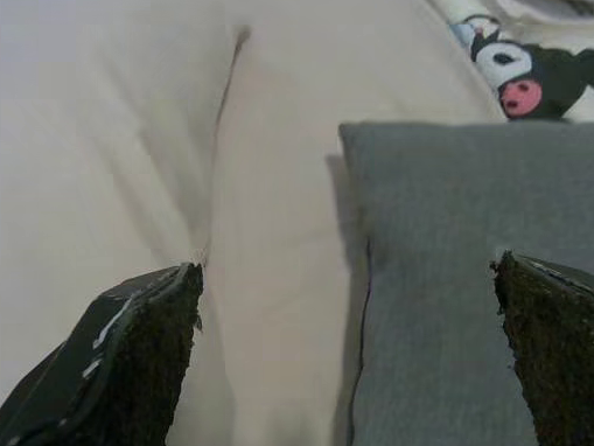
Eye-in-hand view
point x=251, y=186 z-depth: 17.8 inches
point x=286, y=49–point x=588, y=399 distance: 22.6 inches
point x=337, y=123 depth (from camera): 20.0 inches
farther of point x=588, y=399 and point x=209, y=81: point x=209, y=81
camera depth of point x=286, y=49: 23.3 inches
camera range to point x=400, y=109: 20.6 inches
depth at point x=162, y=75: 14.4 inches
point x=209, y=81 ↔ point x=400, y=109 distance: 8.3 inches
